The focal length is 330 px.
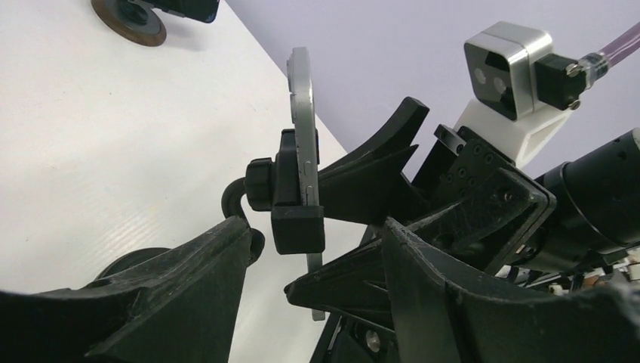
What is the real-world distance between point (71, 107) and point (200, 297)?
337 millimetres

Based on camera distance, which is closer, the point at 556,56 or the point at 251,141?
the point at 556,56

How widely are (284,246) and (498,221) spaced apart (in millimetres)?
95

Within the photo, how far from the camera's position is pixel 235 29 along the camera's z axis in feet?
2.142

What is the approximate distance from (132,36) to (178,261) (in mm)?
455

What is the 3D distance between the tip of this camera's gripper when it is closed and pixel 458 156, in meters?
0.104

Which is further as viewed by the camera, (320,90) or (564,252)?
(320,90)

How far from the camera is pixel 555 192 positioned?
0.656ft

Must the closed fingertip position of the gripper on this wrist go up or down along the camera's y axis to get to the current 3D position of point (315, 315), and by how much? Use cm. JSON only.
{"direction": "down", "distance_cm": 5.9}

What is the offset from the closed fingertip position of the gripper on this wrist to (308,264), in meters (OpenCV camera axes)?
(-0.004, 0.024, 0.017)

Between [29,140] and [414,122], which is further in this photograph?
[29,140]

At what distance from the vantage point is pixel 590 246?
0.202 m

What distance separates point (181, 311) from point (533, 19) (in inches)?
28.22

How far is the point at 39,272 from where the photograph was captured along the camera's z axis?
243 mm

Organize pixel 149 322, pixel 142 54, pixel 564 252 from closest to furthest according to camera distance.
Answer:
pixel 149 322
pixel 564 252
pixel 142 54

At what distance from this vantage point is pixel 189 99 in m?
0.456

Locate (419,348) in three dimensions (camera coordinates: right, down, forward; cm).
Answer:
(2.5, 4.3, 8.6)

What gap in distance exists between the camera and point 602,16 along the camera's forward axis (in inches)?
21.44

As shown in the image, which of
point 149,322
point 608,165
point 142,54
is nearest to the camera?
point 149,322

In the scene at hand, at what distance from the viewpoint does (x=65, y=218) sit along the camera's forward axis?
0.894ft

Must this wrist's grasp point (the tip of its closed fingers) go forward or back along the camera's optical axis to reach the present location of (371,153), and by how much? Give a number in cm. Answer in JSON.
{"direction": "forward", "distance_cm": 7.5}

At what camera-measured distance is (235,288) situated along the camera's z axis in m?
0.126

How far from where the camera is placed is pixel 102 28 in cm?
40.6

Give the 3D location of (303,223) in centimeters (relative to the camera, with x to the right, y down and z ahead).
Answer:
(-1.0, 1.7, 14.6)

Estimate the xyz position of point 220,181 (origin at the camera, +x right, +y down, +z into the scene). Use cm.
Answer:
(-13.4, -0.4, 42.0)

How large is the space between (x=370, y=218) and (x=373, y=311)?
89 mm

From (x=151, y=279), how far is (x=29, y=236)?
254 mm
